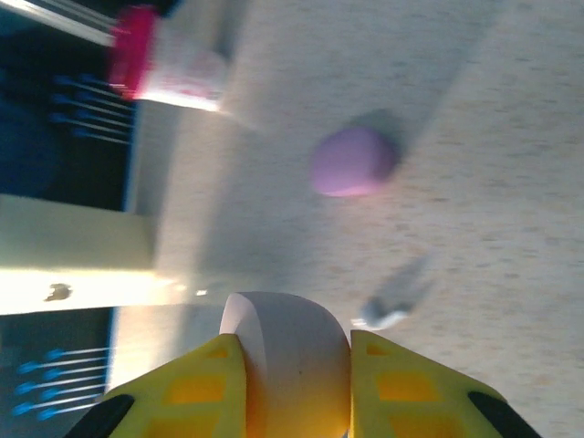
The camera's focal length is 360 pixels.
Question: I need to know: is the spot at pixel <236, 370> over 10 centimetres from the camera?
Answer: no

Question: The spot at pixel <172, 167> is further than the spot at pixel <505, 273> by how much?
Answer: ~35.6 centimetres

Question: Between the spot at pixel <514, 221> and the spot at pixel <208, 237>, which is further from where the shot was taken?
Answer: the spot at pixel <208, 237>

